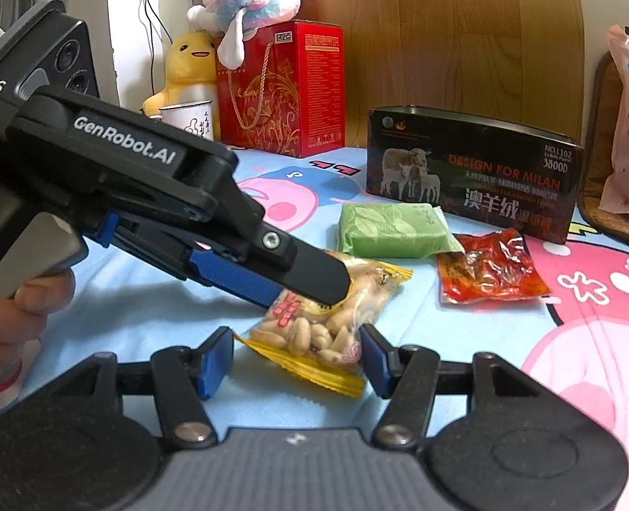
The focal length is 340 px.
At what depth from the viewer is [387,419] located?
63 millimetres

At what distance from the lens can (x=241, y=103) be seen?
19.85 inches

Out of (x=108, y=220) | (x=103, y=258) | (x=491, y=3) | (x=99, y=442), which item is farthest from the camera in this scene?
(x=491, y=3)

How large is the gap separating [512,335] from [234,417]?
0.474ft

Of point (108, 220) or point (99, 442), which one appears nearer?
point (99, 442)

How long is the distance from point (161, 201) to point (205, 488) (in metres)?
0.07

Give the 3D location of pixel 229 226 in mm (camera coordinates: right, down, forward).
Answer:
(-25, -9, 99)

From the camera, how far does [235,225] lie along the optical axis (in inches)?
3.84

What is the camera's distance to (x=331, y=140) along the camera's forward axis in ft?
1.63

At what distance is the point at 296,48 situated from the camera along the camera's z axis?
15.38 inches

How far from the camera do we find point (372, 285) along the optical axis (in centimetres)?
15.4

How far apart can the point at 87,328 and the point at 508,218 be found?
327mm

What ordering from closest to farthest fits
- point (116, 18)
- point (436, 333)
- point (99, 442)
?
point (99, 442), point (436, 333), point (116, 18)

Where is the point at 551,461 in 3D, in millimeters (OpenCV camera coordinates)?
(43, 36, 42)

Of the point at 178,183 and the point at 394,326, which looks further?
the point at 394,326

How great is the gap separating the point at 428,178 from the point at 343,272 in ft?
0.65

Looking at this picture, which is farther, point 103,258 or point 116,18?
point 116,18

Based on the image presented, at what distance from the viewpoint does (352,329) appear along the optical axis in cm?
13.6

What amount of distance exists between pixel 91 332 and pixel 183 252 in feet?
0.27

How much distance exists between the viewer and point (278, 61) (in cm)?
42.0

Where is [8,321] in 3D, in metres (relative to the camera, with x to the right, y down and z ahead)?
(-0.123, 0.027, 0.095)

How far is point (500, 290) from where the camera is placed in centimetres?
18.1

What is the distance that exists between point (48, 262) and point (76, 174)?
0.05 m
